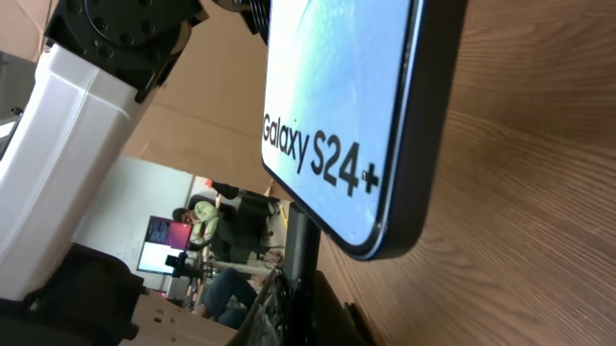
**Question:** Compute the norm of the vector from the surface at 243,222 to the surface at 146,172. Measure in cm. Round it.
**Answer:** 128 cm

**Question:** please estimate depth for the surface at 243,222
Measure in cm. Round it.
**Answer:** 354 cm

**Question:** What is the true 3D distance from the surface at 589,93 to the surface at 90,276 in cm? Round it.
**Answer:** 50 cm

**Question:** How much further from the camera does the surface at 154,103 appear to be than the surface at 306,142 in cm? Round it.
**Answer:** 68 cm

**Question:** Now determine: the surface at 90,276 or the surface at 48,192, which is farther from the camera?
**Answer:** the surface at 90,276

